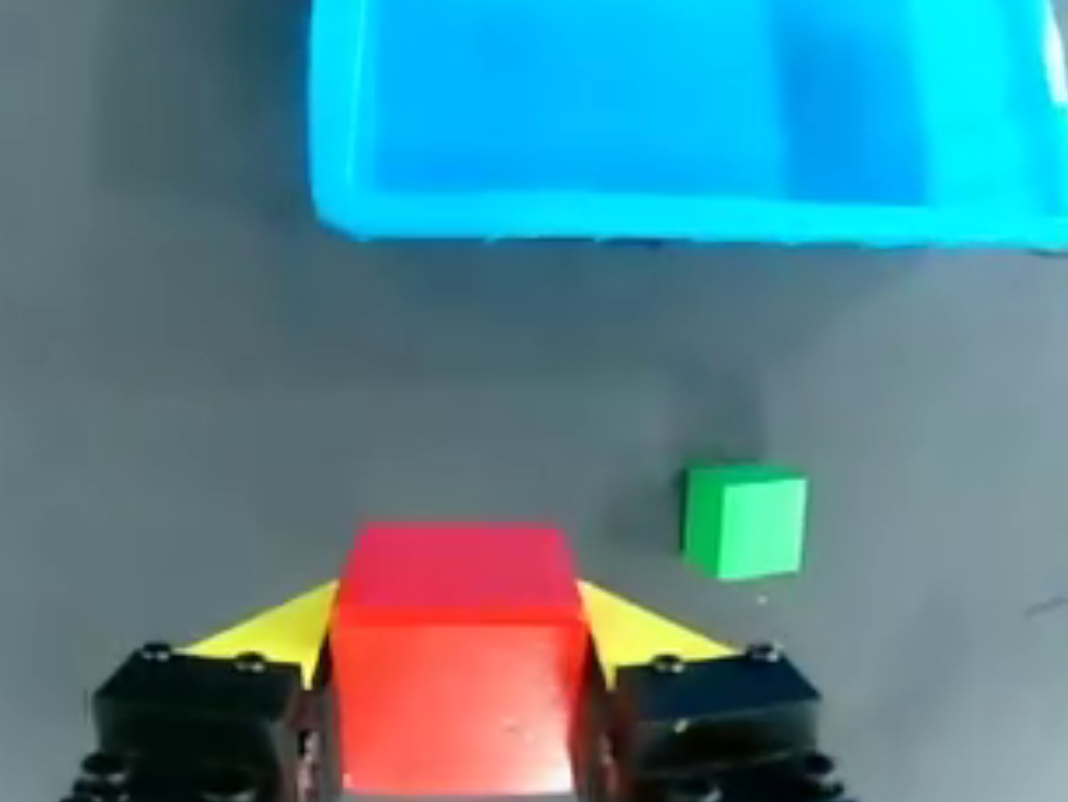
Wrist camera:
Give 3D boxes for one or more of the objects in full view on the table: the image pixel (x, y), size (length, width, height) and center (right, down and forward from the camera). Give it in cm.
1. green cube: [744, 520], [3.2, 3.2, 2.9], [6.6, 3.7, 22.7] cm

